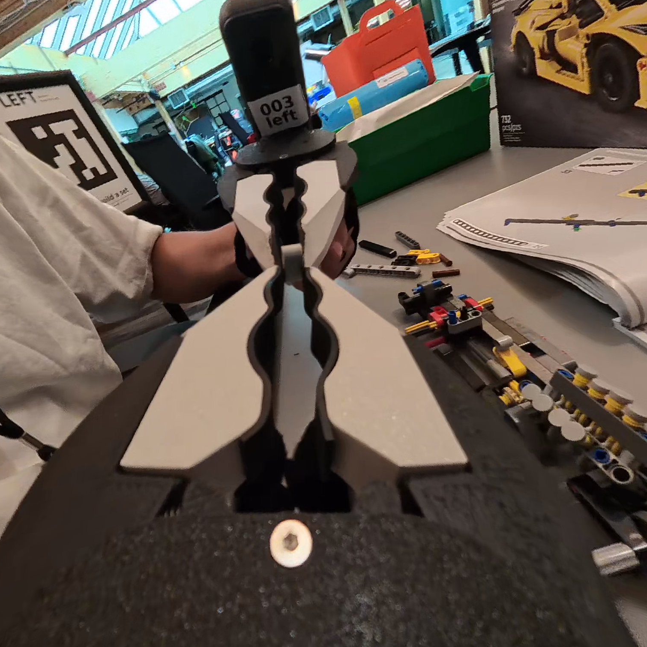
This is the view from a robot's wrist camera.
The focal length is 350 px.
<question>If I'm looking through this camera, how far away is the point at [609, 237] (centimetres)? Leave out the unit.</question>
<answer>27.3</answer>
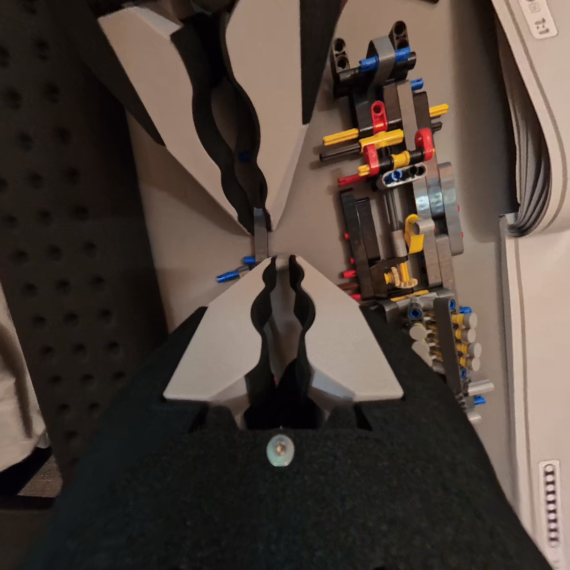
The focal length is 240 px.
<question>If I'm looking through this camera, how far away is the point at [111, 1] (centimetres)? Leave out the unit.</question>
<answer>7.4</answer>
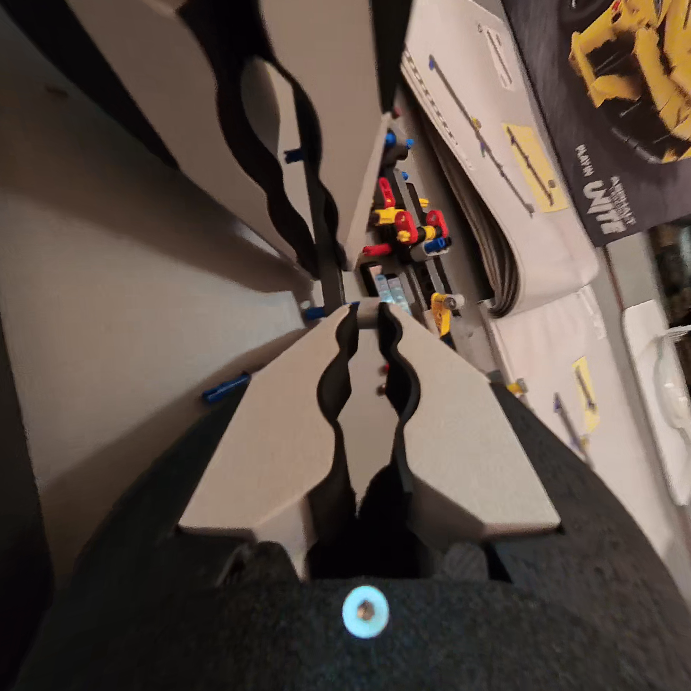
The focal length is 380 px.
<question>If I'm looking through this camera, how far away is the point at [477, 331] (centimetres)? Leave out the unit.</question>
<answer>23.4</answer>
